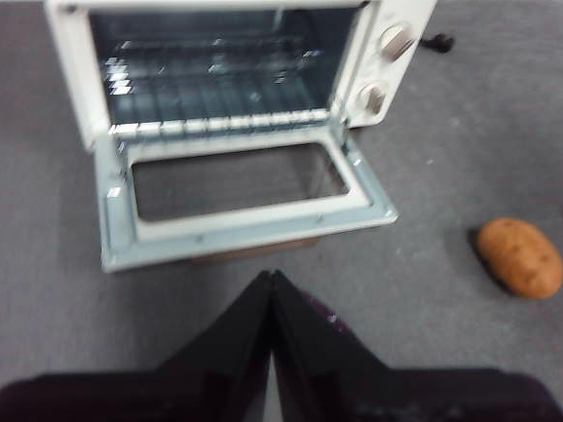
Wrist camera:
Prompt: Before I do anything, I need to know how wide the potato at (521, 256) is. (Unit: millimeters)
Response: approximately 63 mm

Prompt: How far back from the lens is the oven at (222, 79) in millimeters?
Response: approximately 576 mm

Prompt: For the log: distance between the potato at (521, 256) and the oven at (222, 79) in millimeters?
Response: approximately 400 mm

